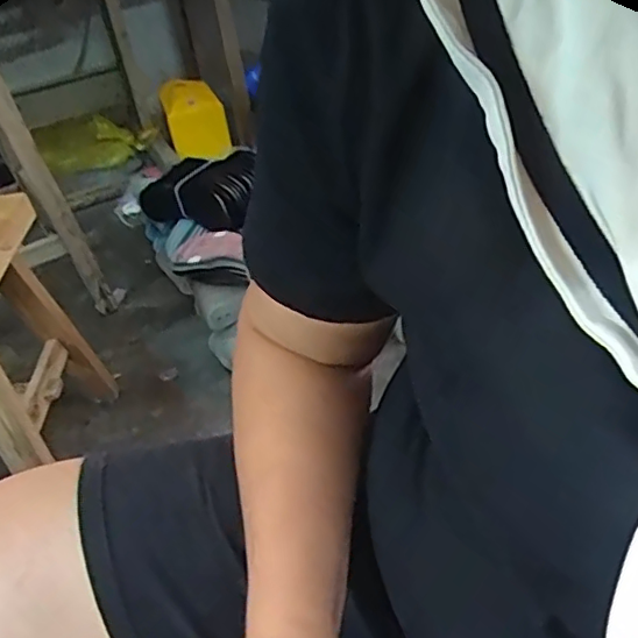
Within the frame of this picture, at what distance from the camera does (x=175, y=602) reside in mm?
415

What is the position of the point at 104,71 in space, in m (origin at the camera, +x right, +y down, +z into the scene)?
(-0.625, -0.720, 1.910)

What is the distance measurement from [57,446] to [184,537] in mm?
800

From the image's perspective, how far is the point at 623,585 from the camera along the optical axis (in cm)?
18.4

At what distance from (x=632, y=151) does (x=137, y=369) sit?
1160 mm

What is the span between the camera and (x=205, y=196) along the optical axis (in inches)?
53.69

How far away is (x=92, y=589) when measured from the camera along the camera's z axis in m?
0.41

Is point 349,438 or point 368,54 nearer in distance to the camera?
point 368,54

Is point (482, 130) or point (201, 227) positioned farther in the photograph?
point (201, 227)

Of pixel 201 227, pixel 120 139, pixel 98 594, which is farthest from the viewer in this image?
pixel 120 139

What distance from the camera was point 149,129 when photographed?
1.86m

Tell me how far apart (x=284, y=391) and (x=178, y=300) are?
1.06m

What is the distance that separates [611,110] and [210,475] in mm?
351

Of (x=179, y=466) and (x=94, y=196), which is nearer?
(x=179, y=466)

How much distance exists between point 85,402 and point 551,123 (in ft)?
3.79

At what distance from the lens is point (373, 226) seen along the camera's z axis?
0.23m

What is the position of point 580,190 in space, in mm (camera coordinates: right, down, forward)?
(74, -37, 187)

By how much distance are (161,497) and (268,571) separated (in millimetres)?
131

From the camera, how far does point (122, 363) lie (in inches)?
50.17

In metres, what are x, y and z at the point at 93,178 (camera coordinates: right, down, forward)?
(-0.629, -0.392, 1.833)

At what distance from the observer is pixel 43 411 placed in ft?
3.24

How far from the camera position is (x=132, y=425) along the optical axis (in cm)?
116.0

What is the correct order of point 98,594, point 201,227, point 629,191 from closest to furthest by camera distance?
point 629,191 → point 98,594 → point 201,227
